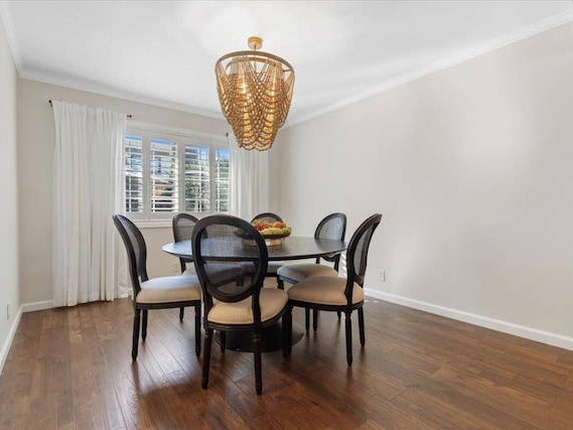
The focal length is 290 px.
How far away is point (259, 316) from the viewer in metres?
1.67

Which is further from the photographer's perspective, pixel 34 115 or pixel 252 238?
pixel 34 115

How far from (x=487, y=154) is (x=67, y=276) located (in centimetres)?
431

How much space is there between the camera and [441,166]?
289 cm

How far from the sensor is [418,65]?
2949 mm

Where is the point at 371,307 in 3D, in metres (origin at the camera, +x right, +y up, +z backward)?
(0.91, -1.00, -3.12)

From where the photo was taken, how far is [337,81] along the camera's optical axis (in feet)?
10.7

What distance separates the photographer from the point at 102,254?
3242mm

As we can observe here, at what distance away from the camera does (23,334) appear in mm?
2369

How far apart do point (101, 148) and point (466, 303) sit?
163 inches

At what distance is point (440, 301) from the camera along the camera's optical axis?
2910 millimetres

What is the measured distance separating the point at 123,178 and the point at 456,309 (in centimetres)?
386

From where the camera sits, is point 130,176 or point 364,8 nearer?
point 364,8

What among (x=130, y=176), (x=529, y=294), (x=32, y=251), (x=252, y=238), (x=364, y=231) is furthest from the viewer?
(x=130, y=176)

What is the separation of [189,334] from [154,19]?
2.51 metres

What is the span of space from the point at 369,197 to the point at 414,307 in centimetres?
133

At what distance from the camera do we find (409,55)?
275 centimetres

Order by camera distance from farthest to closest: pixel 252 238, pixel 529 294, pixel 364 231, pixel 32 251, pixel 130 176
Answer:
pixel 130 176
pixel 32 251
pixel 529 294
pixel 364 231
pixel 252 238

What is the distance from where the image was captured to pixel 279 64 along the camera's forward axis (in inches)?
84.3

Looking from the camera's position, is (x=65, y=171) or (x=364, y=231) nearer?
(x=364, y=231)

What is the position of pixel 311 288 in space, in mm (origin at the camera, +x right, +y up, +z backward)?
(175, -515, -2025)

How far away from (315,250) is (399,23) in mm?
1875

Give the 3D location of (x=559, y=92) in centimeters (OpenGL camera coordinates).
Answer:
(206, 93, -223)
